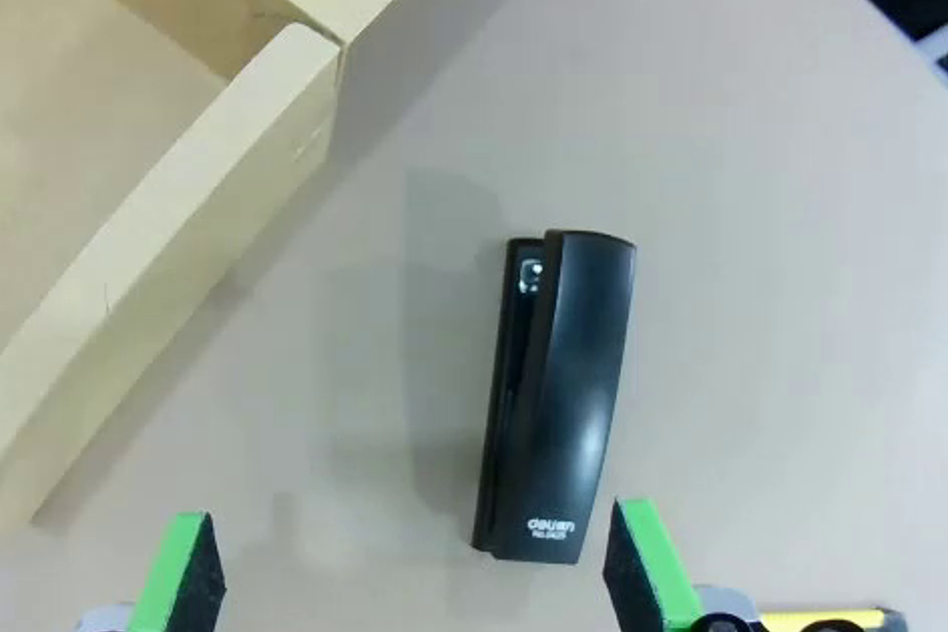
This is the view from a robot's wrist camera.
Can you estimate how long the black stapler at 559,400 is?
A. 10.9 cm
B. 6.8 cm
A
